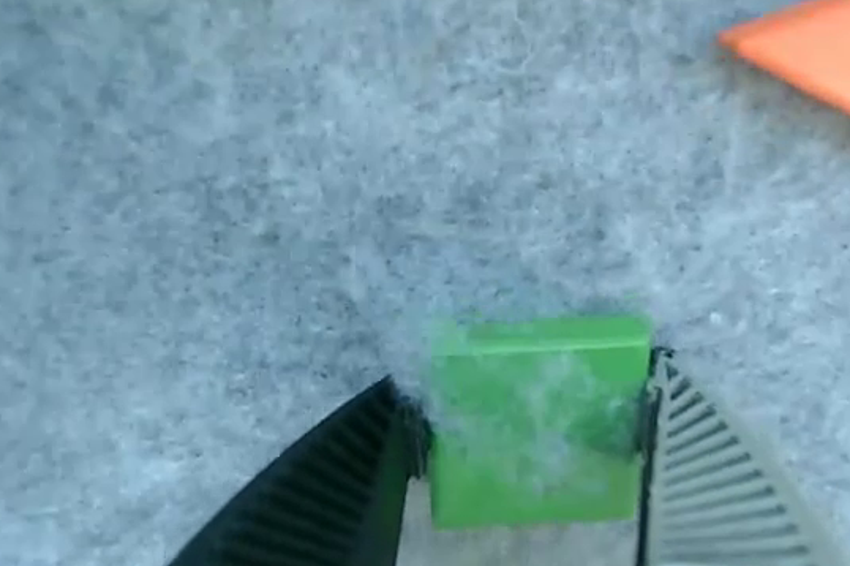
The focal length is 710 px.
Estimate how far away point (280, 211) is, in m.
0.105
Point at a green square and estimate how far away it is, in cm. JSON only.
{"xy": [530, 378], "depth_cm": 11.1}
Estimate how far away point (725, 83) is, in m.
0.095
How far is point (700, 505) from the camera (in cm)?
8.9
